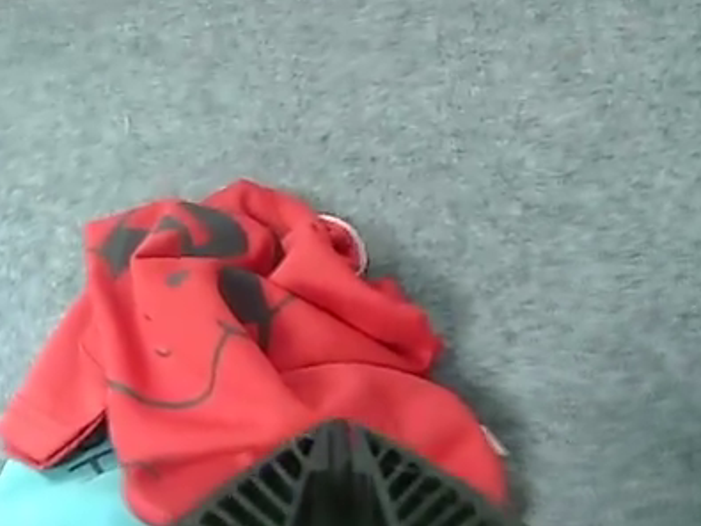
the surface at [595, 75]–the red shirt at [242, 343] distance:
24cm
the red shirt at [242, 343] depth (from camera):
25cm
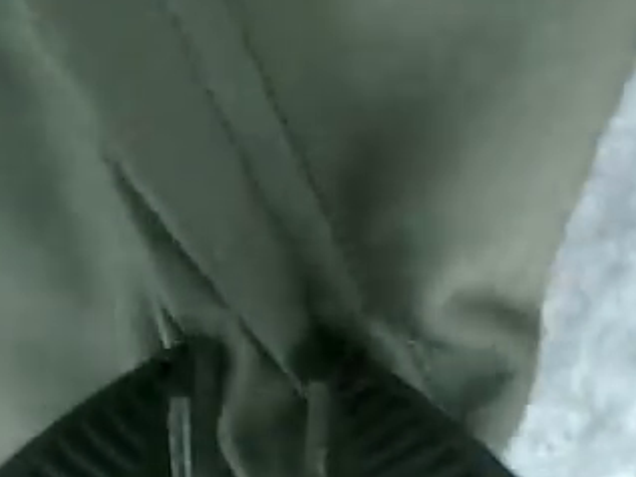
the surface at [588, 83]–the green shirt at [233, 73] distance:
4cm
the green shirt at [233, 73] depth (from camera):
11cm
